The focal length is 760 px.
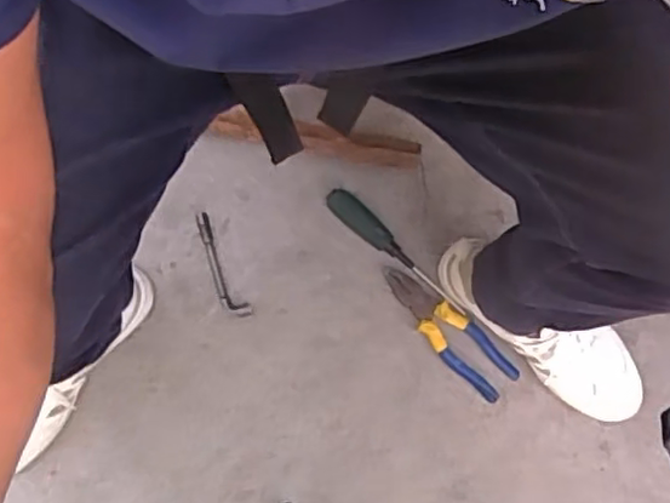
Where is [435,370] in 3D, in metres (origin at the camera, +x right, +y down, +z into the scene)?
(0.119, 0.140, 0.893)

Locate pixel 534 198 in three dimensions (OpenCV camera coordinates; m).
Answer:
(0.134, -0.036, 0.500)

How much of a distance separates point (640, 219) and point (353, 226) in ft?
1.68

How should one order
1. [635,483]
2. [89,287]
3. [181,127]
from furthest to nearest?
[635,483] → [181,127] → [89,287]

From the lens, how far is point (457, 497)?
2.845 ft

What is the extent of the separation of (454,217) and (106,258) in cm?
54.8

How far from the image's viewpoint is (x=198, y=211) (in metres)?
0.92

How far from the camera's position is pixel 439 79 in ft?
1.75

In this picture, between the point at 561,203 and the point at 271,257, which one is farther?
the point at 271,257

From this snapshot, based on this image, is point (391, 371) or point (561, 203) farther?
point (391, 371)

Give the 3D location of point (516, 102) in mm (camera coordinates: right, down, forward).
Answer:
(119, -98, 487)

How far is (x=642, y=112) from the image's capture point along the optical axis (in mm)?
434

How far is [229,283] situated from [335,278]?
0.13m

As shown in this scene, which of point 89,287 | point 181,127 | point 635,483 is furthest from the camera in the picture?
point 635,483

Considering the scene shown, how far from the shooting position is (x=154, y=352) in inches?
34.74

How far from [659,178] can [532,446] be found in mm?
537

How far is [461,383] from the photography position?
0.89 metres

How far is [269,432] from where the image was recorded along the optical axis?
0.89 m

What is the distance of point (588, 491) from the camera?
871mm

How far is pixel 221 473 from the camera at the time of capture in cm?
87.6

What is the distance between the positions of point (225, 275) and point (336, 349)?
0.524 feet

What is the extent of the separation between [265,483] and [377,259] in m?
0.29
